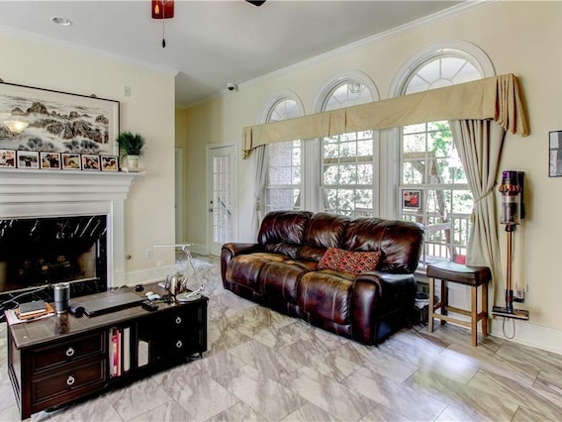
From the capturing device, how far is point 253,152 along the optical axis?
554 cm

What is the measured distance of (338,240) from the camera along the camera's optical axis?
381 cm

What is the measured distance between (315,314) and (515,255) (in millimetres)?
1811

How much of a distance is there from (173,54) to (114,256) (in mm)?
2693

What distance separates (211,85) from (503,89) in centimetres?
423

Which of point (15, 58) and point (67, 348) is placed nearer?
point (67, 348)

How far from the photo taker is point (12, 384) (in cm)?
215

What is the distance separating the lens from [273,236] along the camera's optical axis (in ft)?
14.7

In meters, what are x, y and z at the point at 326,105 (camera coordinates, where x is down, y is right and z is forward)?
(-1.40, 0.59, 4.63)

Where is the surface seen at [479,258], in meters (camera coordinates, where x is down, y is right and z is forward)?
(0.42, 1.79, 3.19)

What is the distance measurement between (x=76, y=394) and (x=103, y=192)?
283cm

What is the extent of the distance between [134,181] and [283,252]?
2273 mm

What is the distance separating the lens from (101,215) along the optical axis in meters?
4.32

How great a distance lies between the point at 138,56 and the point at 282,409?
442 centimetres

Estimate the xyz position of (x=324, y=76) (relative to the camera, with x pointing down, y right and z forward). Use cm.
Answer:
(-175, 56, 455)

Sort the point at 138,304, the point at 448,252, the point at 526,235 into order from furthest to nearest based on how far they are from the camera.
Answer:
the point at 448,252 → the point at 526,235 → the point at 138,304

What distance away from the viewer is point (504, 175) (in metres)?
2.91

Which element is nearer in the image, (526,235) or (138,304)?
(138,304)

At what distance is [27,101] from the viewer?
3.78 meters

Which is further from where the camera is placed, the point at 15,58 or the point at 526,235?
the point at 15,58

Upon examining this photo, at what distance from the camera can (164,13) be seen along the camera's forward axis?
9.65 feet

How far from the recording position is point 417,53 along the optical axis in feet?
12.0

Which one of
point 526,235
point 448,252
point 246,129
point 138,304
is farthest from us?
point 246,129
